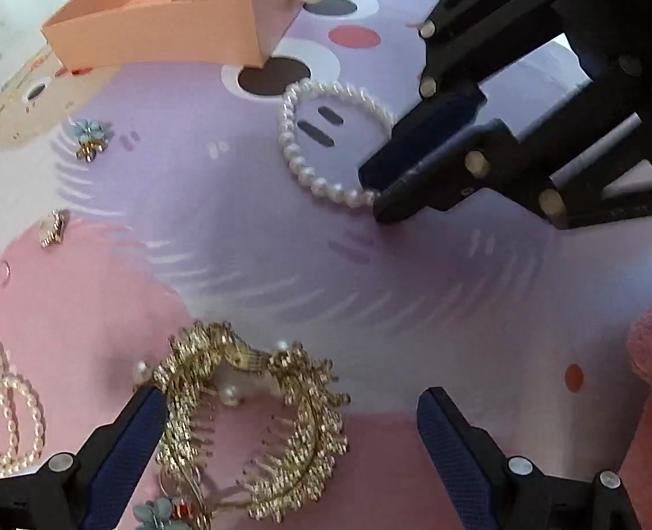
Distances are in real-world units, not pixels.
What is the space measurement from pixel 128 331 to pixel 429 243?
0.126 meters

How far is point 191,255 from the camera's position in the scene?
13.4 centimetres

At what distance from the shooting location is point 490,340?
12.8 centimetres

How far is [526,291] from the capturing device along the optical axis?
0.137 meters

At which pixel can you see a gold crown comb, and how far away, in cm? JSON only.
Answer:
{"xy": [256, 414], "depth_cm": 11.3}

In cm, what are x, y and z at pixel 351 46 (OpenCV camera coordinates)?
(1.9, -13.7, 19.1)

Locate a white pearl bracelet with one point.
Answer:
[319,136]

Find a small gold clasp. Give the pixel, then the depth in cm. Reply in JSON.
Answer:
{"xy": [55, 228], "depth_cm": 13.4}

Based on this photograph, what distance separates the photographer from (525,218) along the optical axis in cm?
15.1

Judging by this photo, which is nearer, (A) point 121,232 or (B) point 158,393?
(B) point 158,393

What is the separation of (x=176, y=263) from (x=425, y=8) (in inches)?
10.52

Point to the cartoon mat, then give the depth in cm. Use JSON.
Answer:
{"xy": [232, 228], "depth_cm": 13.9}

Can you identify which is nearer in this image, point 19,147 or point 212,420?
point 212,420

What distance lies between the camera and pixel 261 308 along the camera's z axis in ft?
0.419

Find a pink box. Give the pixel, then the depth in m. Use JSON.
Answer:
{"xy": [175, 33], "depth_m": 0.160}

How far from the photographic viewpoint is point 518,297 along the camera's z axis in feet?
0.445

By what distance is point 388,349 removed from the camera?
125 mm

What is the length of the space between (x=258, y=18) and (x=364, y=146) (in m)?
0.090

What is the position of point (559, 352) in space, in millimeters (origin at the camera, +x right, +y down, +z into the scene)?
(104, 35, 128)

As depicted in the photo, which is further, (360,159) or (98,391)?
(360,159)

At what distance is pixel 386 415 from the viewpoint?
0.116 m

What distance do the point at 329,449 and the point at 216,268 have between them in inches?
3.13
